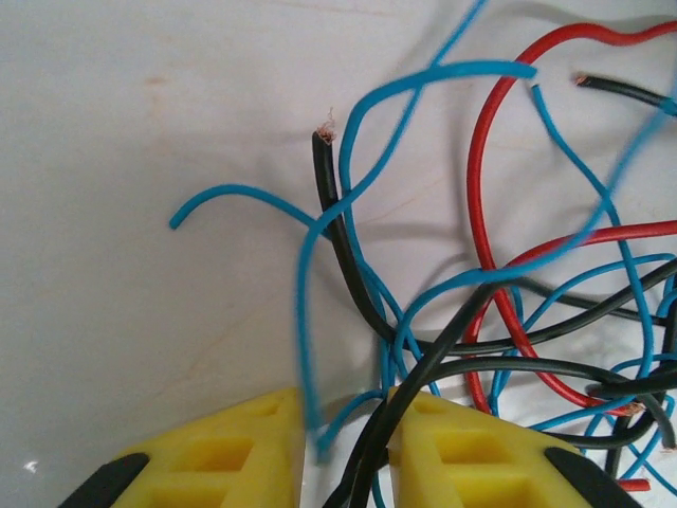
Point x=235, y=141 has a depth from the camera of 3.2 inches.
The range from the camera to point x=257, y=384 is 3.5 inches.
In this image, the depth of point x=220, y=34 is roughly 3.1 inches.
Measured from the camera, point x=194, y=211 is 3.2 inches away.
